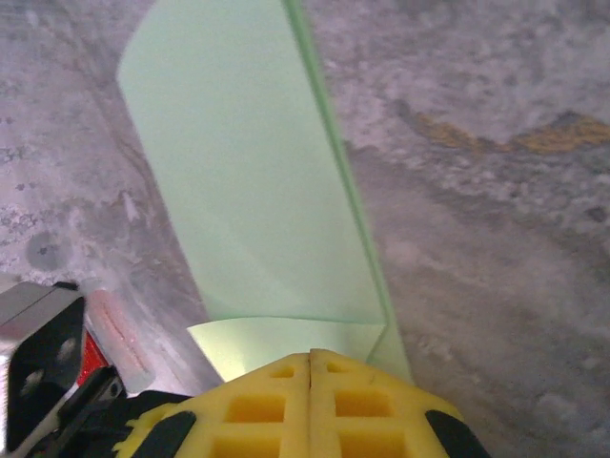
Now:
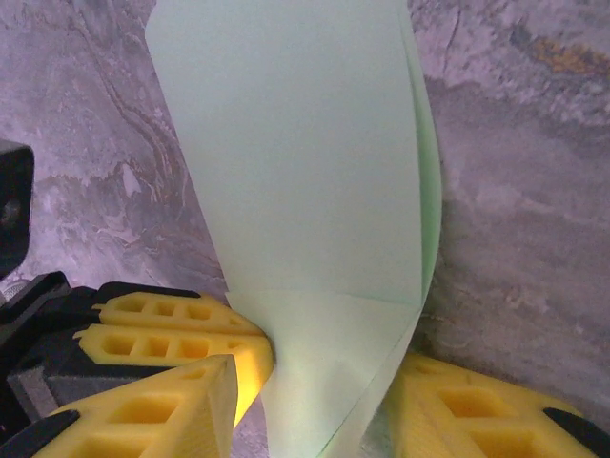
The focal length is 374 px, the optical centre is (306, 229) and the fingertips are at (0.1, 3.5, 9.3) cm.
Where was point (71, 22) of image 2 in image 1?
[76, 64]
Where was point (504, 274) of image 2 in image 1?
[415, 322]
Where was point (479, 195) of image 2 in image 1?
[388, 248]
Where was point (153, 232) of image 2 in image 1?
[151, 255]
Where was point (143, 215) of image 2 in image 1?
[142, 239]
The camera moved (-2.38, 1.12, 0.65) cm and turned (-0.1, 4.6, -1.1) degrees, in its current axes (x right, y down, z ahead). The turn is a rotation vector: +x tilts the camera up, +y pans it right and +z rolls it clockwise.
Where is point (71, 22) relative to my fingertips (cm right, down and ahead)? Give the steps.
In image 1: (76, 64)
Lens distortion: small
Without the rotation = (76, 64) rotated by (0.1, -4.6, 1.1) degrees = (36, 49)
Parallax in x = 36 − 71 = -35 px
Pixels from centre = 36 − 306 = -270 px
Depth = (focal length × move right − pixels from centre × move ahead) / parallax = (374 × (-2.38) − (-270) × 0.65) / (-35) = (-890.12 − (-175.5)) / (-35) = -714.62 / (-35) = 20.4 cm
Right of the camera ≈ -13.0 cm
Down from the camera ≈ -11.5 cm
Offset = (right, down, depth) − fingertips = (-13.0, -11.5, 20.4) − (0.1, 3.5, 9.3) = (-13.1, -15.0, 11.1) cm
If I closed now, would that point be between the fingertips? no
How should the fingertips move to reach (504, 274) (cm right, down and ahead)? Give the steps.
In image 1: (415, 322)
Lens distortion: small
Without the rotation = (415, 322) rotated by (0.1, -4.6, 1.1) degrees = (381, 321)
Parallax in x = 381 − 504 = -123 px
Pixels from centre = 381 − 306 = 75 px
Depth = (focal length × move right − pixels from centre × move ahead) / parallax = (374 × (-2.38) − 75 × 0.65) / (-123) = (-890.12 − 48.75) / (-123) = -938.87 / (-123) = 7.6 cm
Right of the camera = (x − centre x) × depth / focal length = (504 − 306) × 7.6 / 374 = 4.0 cm
Down from the camera = (y − centre y) × depth / focal length = (274 − 229) × 7.6 / 374 = 0.9 cm
Offset = (right, down, depth) − fingertips = (4.0, 0.9, 7.6) − (0.1, 3.5, 9.3) = (3.9, -2.6, -1.7) cm
If I closed now, would that point be between the fingertips? no
